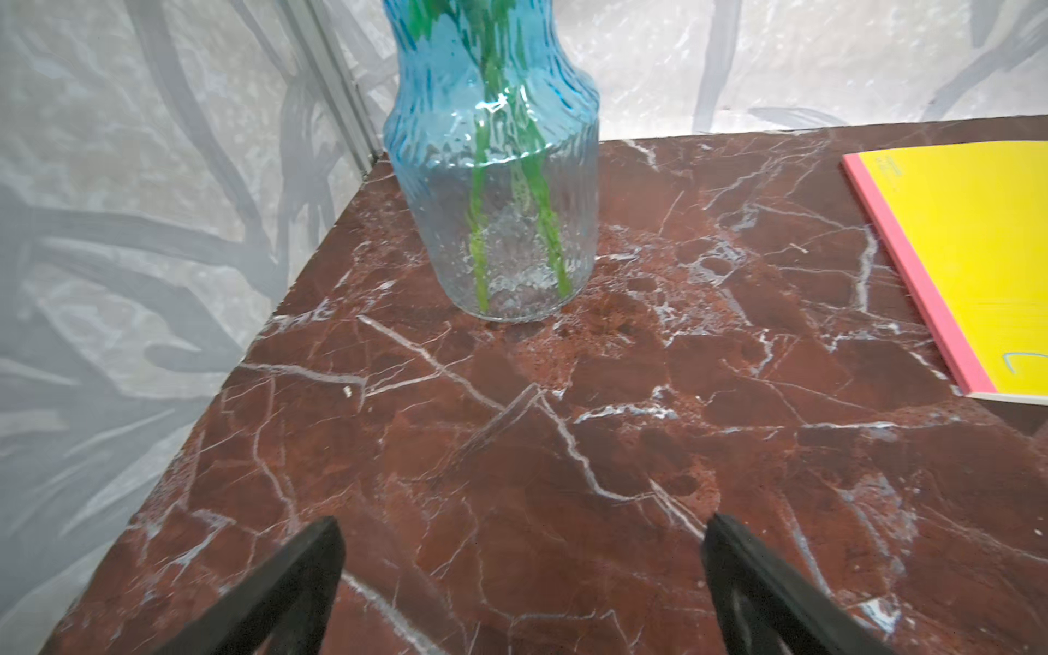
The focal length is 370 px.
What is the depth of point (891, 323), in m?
0.215
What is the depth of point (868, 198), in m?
0.273
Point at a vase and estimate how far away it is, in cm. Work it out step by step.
Pixel: (498, 214)
Opposite edges: (391, 161), (597, 161)
Span in pixels = 597 - 391 = 206 px
Physical span ≈ 11.1 cm
Depth = focal length * physical span / span in pixels = 370 * 11.1 / 206 = 19.9 cm
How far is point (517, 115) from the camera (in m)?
0.172
